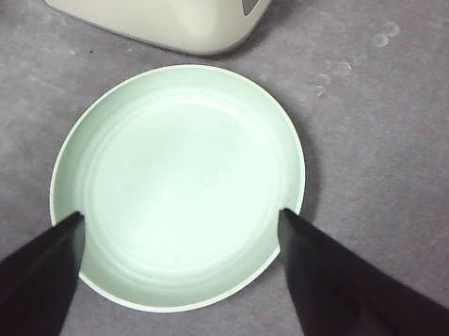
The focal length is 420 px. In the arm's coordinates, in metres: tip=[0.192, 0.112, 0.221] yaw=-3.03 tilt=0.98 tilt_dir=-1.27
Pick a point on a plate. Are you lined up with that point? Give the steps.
Plate: at (180, 168)
Going straight down, the gripper lands at: (257, 326)
Gap right in the picture ≈ -0.052 m
Gap up in the picture ≈ 0.121 m
Picture right, in the arm's axes = (cos(yaw), sin(yaw)) = (cos(-3.03), sin(-3.03)) = (-0.994, -0.111)
Picture up, in the arm's axes = (-sin(yaw), cos(yaw)) = (0.111, -0.994)
Move = gap right × picture right + gap up × picture up = -0.052 × (-0.994, -0.111) + 0.121 × (0.111, -0.994) = (0.065, -0.115) m
New position = tip + move = (0.192, 0.112) + (0.065, -0.115) = (0.257, -0.003) m
Length of the move = √(0.065² + (-0.115)²) = 0.132 m
Lined up (within 0.02 m)? 0.132 ≥ 0.02, so no
